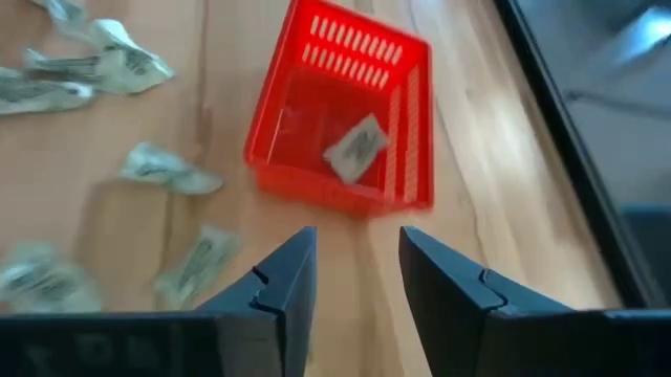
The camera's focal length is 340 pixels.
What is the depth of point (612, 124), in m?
1.942
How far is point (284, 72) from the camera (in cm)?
25.1
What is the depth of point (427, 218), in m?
0.267
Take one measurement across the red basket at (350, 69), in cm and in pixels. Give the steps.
Physical size ≈ 11.2 cm
Edge pixels: (263, 86), (431, 137)
Size in pixels = sqrt((431 - 263)^2 + (137 - 86)^2) = 176 px
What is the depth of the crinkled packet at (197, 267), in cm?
20.4
